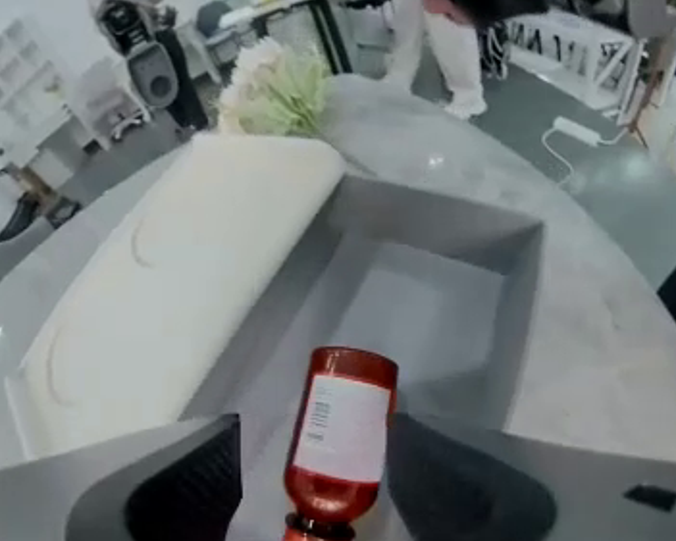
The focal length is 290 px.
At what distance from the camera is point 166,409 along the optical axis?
142mm

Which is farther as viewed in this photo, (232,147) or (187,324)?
(232,147)

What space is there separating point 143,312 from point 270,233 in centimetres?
9.2

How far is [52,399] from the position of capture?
142mm

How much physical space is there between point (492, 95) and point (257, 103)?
72.17 inches

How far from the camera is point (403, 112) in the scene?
315 mm

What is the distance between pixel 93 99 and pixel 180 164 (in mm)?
3986

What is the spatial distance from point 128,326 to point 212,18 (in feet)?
12.832

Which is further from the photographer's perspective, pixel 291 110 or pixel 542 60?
pixel 542 60

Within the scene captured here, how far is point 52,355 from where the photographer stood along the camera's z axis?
0.146m

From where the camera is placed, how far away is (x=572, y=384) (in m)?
0.156

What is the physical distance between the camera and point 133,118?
2817 millimetres

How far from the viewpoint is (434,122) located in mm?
296

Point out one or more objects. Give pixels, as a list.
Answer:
- bottle [345, 430]

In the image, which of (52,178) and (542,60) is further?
(52,178)

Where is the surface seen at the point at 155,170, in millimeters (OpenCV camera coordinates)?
(-284, -159, 394)

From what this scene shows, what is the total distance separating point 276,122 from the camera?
0.295 metres

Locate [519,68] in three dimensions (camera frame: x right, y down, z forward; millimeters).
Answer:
(1293, -1410, 1652)
